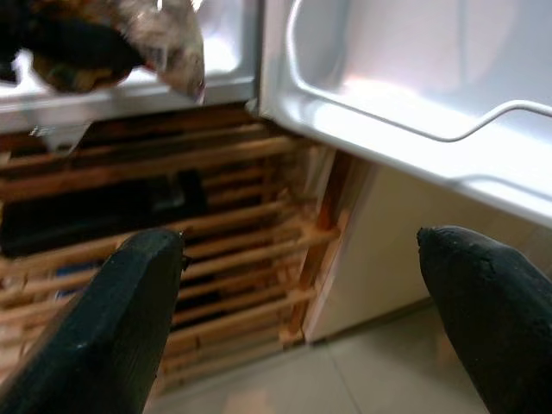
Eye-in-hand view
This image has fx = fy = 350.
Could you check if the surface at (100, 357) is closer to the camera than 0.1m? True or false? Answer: True.
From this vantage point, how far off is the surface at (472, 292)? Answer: Depth: 0.076m.
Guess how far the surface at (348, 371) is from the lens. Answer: Around 0.850m.
